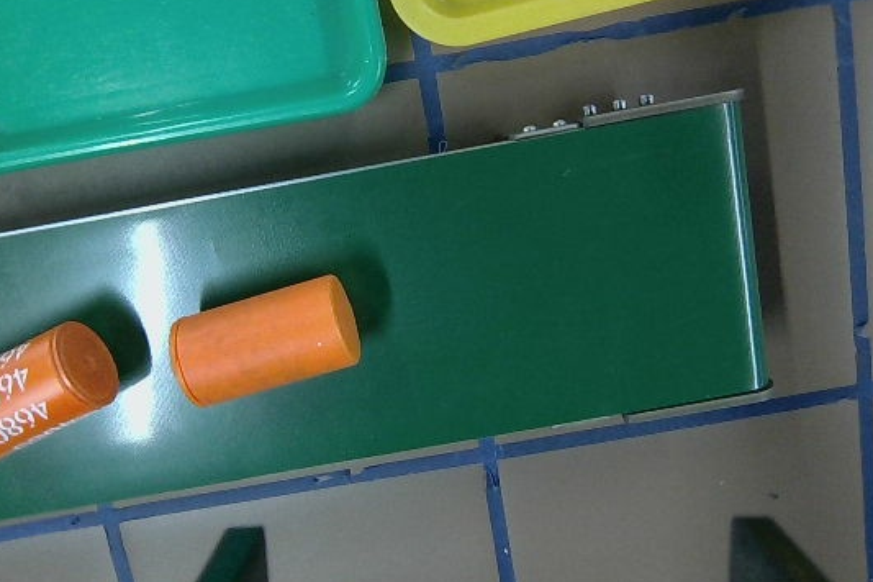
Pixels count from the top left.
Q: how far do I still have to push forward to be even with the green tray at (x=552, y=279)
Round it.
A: 0.23 m
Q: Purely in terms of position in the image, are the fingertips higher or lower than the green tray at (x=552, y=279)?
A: lower
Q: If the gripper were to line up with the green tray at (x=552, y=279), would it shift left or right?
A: right
